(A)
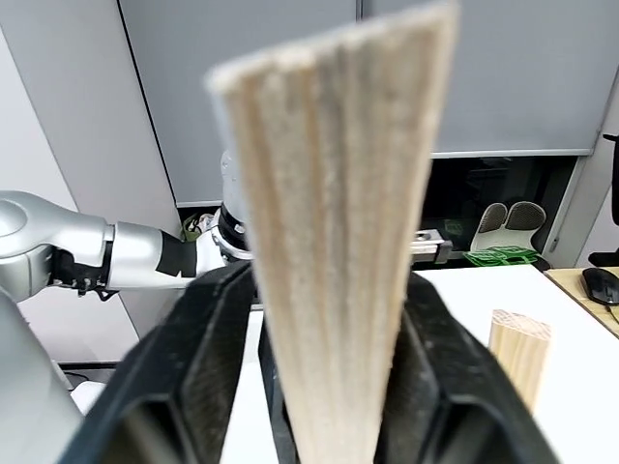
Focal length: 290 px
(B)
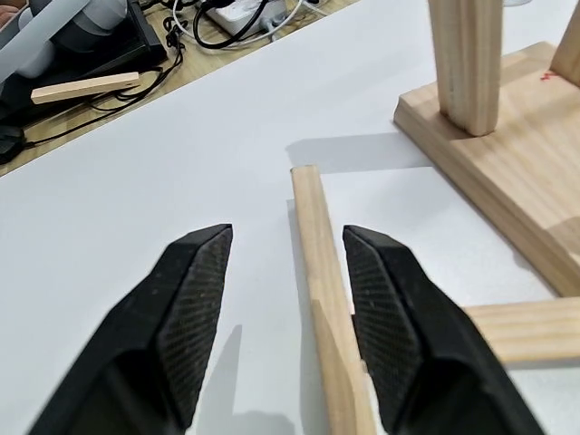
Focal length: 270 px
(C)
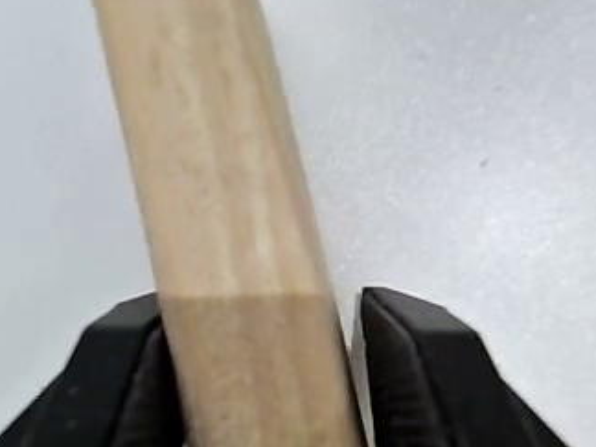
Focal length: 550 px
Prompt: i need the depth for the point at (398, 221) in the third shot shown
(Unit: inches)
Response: about 3.8 inches

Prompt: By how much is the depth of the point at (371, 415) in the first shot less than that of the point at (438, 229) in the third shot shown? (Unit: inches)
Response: 1.1 inches

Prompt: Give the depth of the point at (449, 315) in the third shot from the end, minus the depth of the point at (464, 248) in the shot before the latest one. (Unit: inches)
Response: -4.2 inches

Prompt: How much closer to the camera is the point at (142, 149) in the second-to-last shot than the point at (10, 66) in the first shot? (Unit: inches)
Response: 17.1 inches

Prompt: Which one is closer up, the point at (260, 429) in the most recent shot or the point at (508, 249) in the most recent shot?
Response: the point at (260, 429) in the most recent shot

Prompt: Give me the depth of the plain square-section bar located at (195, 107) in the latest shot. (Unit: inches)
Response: about 3.0 inches

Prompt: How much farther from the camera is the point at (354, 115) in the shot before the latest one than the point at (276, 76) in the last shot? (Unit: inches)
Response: 6.6 inches

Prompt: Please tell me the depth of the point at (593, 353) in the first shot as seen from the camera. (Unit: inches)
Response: about 17.7 inches

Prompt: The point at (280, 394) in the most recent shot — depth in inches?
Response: about 2.6 inches

